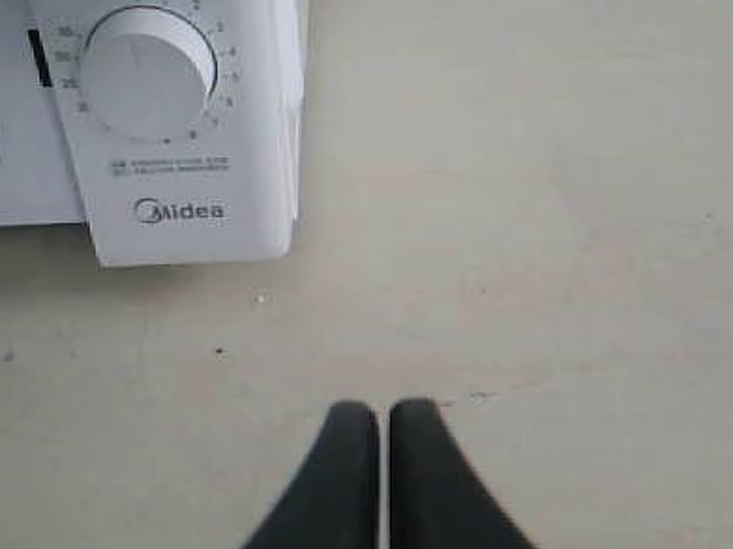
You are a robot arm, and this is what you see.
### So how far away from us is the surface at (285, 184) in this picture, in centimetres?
37.5 cm

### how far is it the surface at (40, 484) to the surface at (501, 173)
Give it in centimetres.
25.7 cm

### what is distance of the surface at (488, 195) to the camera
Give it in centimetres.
45.0 cm

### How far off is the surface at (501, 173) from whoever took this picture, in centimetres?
46.4 cm

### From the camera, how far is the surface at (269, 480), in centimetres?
32.2 cm

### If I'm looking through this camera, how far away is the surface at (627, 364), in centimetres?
35.6 cm

